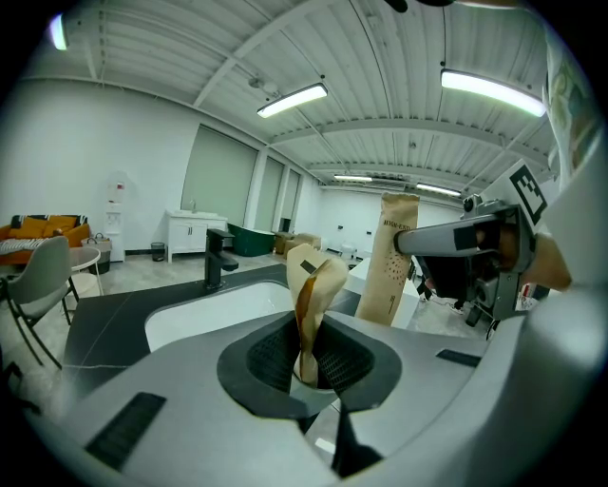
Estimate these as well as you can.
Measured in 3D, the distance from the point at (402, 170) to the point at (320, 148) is 2.31 m.
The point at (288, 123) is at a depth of 2.60 m.
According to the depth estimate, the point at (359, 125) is 2.09 m from the camera.
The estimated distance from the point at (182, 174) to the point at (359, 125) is 3.45 m.
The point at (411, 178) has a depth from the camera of 3.78 m.
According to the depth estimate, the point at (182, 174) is 2.12 m from the camera.
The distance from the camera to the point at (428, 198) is 3.84 m.
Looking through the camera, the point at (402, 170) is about 3.22 m away.
